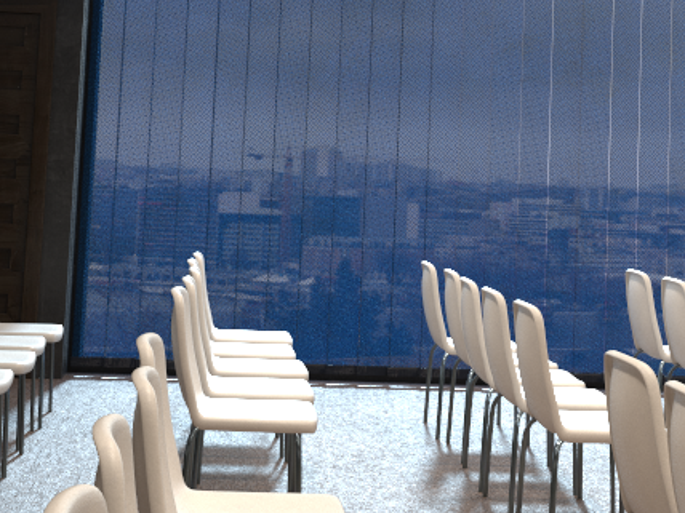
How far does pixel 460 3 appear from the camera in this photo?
9.32 metres

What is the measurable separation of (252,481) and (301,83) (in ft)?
12.0

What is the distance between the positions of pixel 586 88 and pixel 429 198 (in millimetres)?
1303

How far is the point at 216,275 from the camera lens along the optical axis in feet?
30.4

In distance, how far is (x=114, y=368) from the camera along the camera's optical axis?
9.36 metres

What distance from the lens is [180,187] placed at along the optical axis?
30.2ft

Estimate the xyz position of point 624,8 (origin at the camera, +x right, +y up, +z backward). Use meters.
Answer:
(1.92, 1.68, -9.39)

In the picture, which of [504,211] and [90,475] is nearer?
[90,475]

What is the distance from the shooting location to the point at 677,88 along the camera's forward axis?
9.44 meters

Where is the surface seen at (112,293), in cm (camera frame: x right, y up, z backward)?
(-148, -23, -921)

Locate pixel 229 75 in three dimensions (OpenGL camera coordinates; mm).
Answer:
(-746, 1191, -9205)

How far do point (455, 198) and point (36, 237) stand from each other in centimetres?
274

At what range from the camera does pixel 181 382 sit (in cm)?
510

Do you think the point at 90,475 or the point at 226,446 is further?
the point at 226,446

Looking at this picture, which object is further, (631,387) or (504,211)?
(504,211)

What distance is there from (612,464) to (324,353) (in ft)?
12.7

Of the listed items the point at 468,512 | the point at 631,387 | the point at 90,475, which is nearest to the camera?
the point at 631,387

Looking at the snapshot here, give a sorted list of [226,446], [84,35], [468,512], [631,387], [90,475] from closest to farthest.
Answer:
[631,387] < [468,512] < [90,475] < [226,446] < [84,35]

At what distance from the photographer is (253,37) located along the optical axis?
9.19m

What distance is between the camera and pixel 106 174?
30.1ft

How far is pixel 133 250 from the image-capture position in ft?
30.3

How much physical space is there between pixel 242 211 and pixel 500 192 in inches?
67.7

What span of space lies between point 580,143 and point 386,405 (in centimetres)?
228
